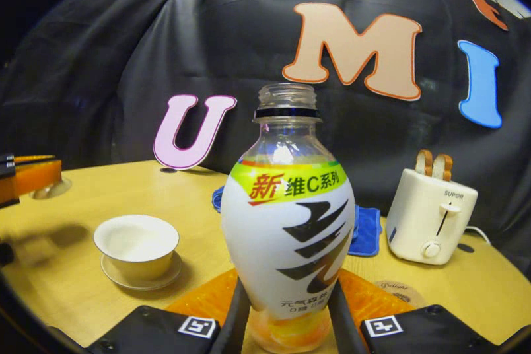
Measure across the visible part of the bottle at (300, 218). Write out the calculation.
Physical size ≈ 5.7 cm
Edges: (220, 218), (354, 218)
Size in the image = 354 − 220 = 134 px
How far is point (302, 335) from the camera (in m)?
0.105
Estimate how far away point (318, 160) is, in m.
0.086
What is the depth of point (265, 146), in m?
0.088
